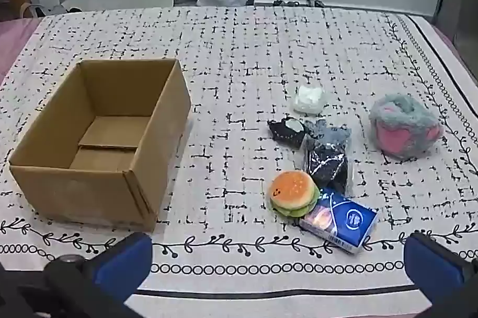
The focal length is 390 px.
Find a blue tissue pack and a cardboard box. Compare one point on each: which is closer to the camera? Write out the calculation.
Blue tissue pack: pixel (338, 219), depth ≈ 41.4 cm
Cardboard box: pixel (94, 158), depth ≈ 47.7 cm
Comparison: 41.4 < 47.7
Closer: blue tissue pack
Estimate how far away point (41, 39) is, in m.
0.728
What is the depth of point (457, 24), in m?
0.864
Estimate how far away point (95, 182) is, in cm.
33.9
